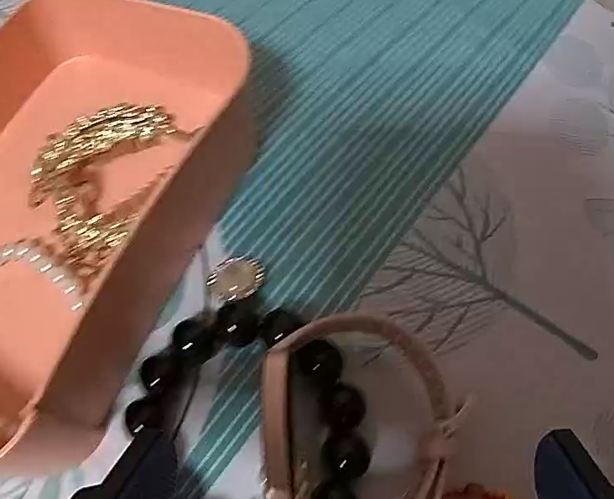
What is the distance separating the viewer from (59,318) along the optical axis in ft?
0.569

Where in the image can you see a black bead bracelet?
(337, 428)

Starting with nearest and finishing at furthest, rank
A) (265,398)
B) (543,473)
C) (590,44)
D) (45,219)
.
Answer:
(543,473)
(265,398)
(45,219)
(590,44)

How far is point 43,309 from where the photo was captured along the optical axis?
0.575ft

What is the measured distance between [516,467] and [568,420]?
26 mm

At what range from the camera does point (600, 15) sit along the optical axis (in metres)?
0.246

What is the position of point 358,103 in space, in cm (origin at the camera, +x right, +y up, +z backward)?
(2.1, 6.2, -21.3)

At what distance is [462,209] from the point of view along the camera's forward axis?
0.191 meters

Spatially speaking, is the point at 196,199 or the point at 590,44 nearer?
the point at 196,199

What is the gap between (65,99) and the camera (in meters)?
0.219

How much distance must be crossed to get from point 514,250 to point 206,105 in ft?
0.451

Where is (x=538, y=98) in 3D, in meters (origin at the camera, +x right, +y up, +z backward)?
(0.105, 0.072, -0.216)

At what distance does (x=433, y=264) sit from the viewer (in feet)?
0.595

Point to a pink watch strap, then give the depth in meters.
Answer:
[421,394], 0.162 meters

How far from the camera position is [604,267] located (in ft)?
0.591

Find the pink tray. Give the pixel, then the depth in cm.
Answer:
(186, 67), 20.4 cm

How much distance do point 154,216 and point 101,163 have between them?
0.074 meters

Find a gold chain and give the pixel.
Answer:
[102,168]

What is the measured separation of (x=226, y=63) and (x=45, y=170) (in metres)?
0.084

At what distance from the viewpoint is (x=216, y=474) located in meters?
0.153

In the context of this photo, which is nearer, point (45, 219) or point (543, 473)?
point (543, 473)
